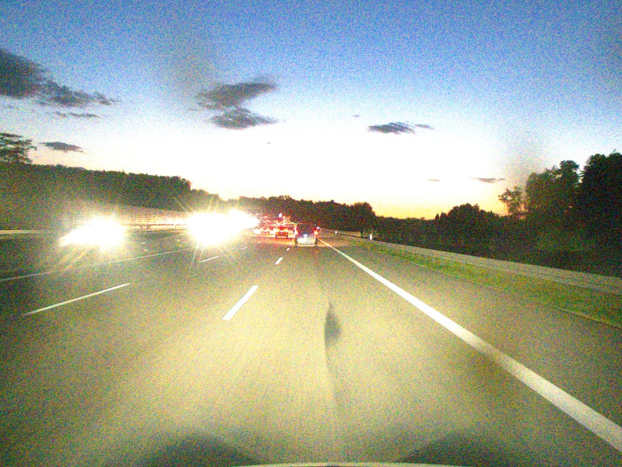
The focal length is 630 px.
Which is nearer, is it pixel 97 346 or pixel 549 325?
pixel 97 346

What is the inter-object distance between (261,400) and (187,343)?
305cm

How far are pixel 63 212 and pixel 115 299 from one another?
68.1 m

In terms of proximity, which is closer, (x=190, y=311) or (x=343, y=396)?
(x=343, y=396)

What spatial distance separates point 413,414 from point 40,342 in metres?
5.44

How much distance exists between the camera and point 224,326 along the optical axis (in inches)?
394

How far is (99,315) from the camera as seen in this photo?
11.1 meters

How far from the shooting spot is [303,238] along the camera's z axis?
168ft

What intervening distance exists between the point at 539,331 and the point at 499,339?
117 centimetres

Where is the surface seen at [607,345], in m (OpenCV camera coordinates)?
(4.20, 1.51, 8.81)

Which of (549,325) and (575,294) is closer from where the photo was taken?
(549,325)

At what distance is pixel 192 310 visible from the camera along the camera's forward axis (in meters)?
12.0

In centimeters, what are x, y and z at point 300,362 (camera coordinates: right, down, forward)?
(-12, 145, 741)

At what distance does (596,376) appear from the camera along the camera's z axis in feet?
22.6

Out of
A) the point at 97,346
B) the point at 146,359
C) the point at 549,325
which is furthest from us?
the point at 549,325

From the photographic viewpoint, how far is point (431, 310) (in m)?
12.5

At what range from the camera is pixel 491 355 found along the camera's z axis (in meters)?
8.03

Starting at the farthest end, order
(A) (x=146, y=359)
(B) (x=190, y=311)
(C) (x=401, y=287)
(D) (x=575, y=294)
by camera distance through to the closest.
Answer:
(C) (x=401, y=287) → (D) (x=575, y=294) → (B) (x=190, y=311) → (A) (x=146, y=359)

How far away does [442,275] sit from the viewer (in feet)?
76.4

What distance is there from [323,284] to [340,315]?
6786mm

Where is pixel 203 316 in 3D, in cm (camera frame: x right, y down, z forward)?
(-191, 141, 1116)

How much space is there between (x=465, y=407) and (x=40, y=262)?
20886mm

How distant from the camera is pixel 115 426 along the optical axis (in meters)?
4.80
